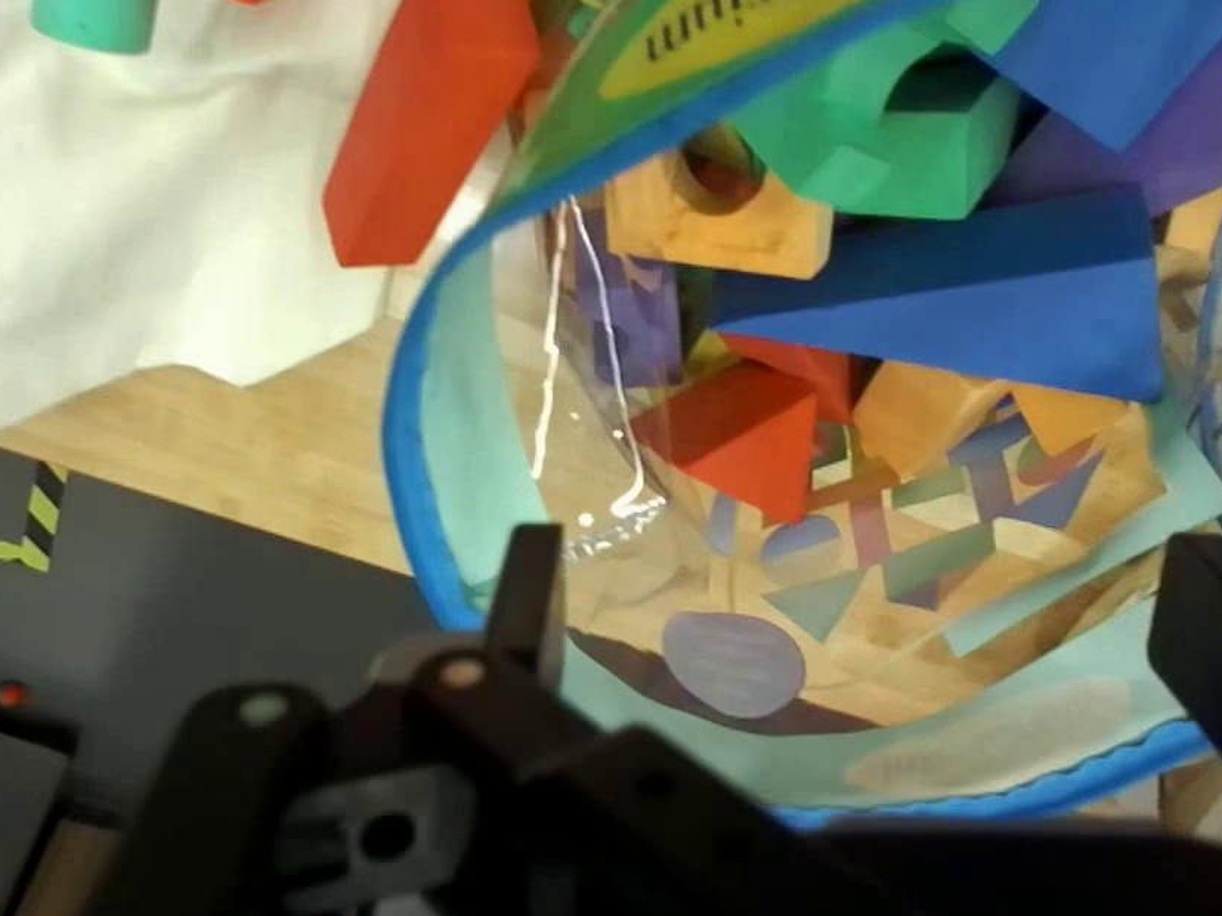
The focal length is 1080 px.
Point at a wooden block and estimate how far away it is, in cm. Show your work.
Location: (458, 55)
Edge pixels: (364, 90), (485, 144)
Apparent span = √((485 − 364)² + (144 − 90)²) = 133 px
Actual span ≈ 4.8 cm
Distance = focal length × actual span ÷ apparent span = 1080 × 4.8 ÷ 133 = 39.0 cm
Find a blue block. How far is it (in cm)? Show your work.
Location: (1009, 291)
Edge pixels: (712, 325), (1156, 292)
Apparent span = √((1156 − 712)² + (325 − 292)²) = 445 px
Actual span ≈ 14.7 cm
Distance = focal length × actual span ÷ apparent span = 1080 × 14.7 ÷ 445 = 35.7 cm
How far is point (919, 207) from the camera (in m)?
0.362
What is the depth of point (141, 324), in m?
0.508
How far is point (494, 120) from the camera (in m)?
0.396
